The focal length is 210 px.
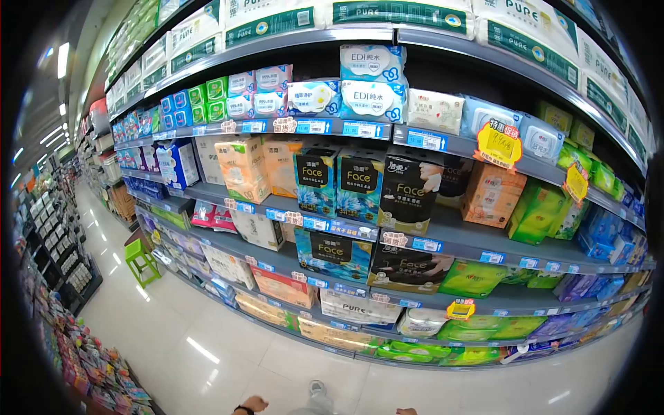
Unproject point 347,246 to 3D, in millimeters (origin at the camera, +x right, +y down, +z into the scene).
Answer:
(40, 153, 811)

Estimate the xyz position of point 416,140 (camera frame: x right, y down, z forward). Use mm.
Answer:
(191, -161, 474)

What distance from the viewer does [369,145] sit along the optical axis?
2.253 ft

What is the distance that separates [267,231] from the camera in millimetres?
1002

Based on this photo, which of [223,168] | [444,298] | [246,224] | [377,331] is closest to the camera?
[223,168]

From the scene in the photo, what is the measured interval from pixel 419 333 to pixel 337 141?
1.082 metres

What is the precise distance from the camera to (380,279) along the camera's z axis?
0.853 m

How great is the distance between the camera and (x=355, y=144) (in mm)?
691

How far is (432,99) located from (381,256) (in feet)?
1.885

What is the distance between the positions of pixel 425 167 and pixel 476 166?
0.986ft

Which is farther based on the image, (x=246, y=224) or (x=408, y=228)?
(x=246, y=224)

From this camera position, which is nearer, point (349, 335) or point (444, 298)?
point (444, 298)

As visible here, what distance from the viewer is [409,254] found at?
2.456ft

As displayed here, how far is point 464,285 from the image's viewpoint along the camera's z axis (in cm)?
77.4

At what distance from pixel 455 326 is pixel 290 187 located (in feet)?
3.688

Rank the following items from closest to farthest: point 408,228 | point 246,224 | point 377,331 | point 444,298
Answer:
point 408,228 → point 444,298 → point 246,224 → point 377,331

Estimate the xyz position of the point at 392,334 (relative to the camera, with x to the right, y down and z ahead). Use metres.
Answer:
(0.342, 0.783, 1.110)

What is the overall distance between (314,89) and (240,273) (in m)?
1.157

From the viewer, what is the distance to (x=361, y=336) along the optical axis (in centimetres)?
120.3

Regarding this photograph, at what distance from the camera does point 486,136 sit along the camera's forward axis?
1.325 feet

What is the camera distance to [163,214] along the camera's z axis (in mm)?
1328

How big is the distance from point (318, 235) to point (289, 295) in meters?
0.598

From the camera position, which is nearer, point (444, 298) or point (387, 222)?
point (387, 222)
